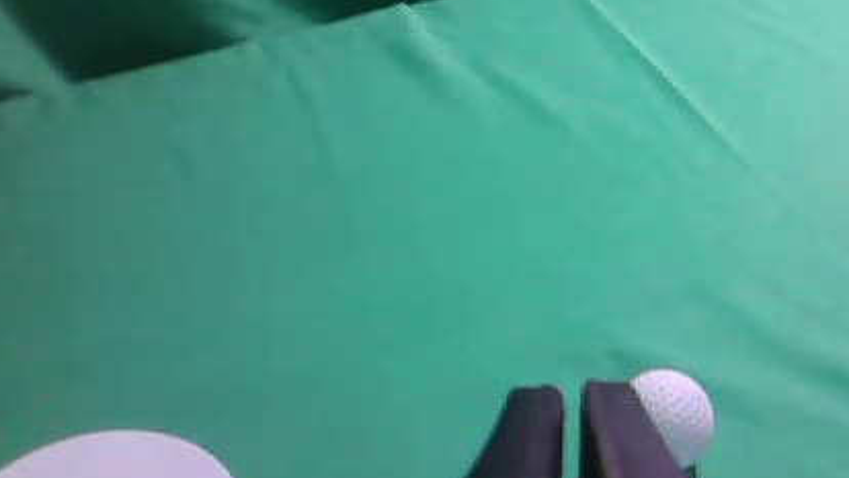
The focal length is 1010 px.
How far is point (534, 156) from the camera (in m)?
0.61
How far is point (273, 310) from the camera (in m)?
0.51
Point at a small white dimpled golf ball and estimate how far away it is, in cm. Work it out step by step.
Pixel: (677, 405)
Endpoints: (657, 369), (704, 451)
Size in pixels = √((704 − 657)² + (451 − 369)²) = 95 px
True size ≈ 3.7 cm
Distance from the camera = focal length × true size ÷ size in pixels = 1010 × 3.7 ÷ 95 = 39.3 cm
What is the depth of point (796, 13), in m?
0.73
